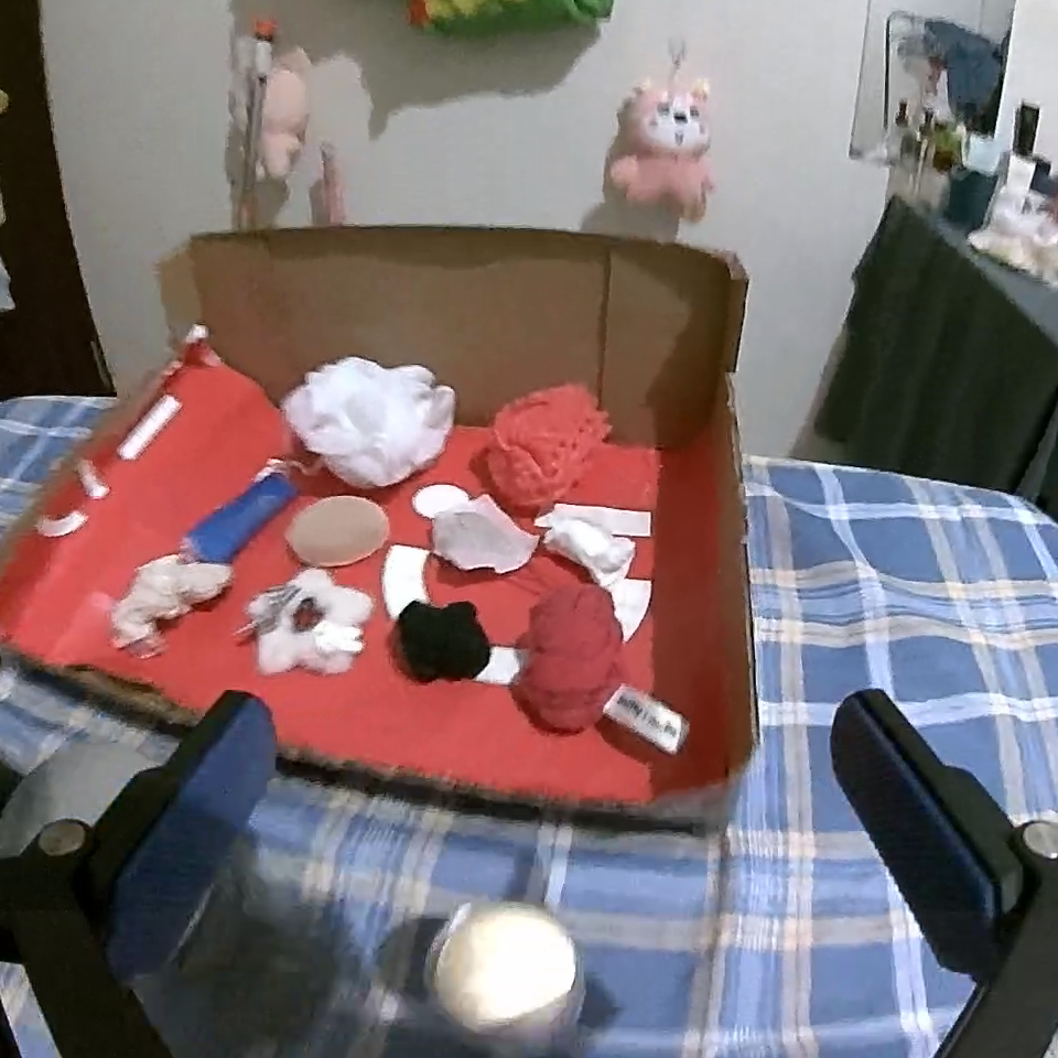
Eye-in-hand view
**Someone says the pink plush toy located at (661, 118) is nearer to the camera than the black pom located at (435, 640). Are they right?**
no

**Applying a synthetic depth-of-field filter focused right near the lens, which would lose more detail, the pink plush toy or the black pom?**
the pink plush toy

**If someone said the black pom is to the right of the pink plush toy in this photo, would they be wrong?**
yes

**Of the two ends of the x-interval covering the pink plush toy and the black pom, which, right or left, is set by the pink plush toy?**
right

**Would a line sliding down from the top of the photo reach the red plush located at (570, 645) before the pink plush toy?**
no

